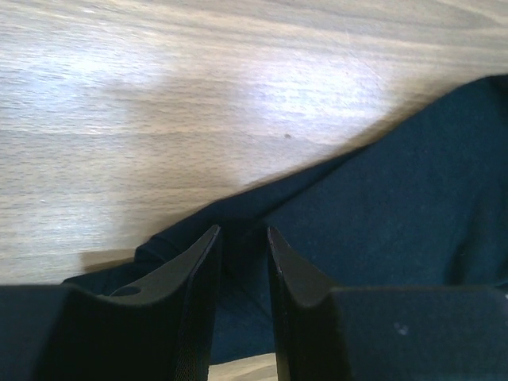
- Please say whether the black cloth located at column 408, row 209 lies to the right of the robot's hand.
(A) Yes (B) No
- A
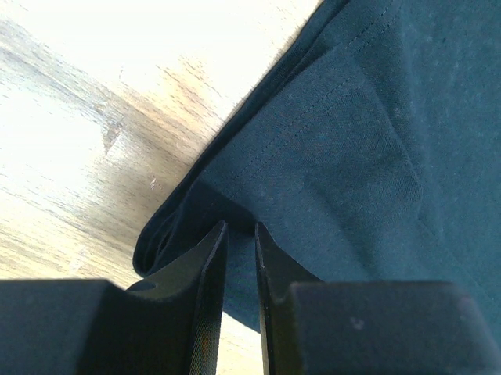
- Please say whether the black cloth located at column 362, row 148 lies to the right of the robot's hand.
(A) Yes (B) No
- A
